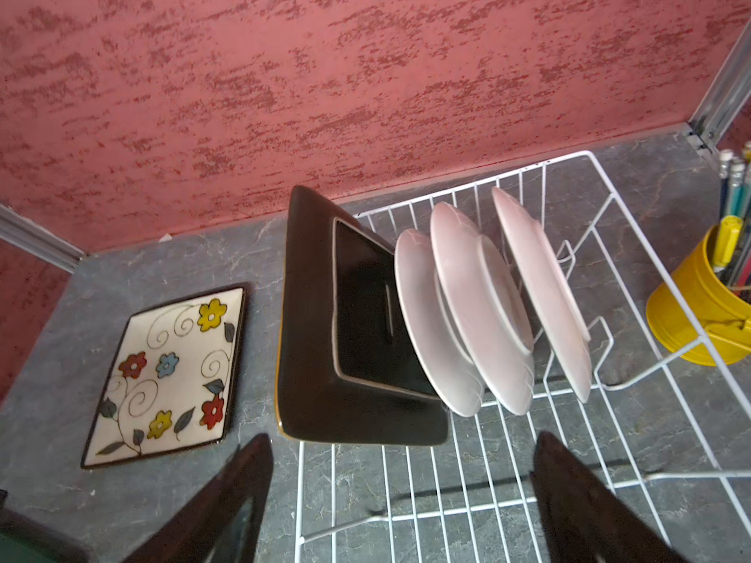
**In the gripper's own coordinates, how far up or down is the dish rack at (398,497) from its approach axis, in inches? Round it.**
10 inches down.

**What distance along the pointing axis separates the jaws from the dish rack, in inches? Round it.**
It's 5 inches.

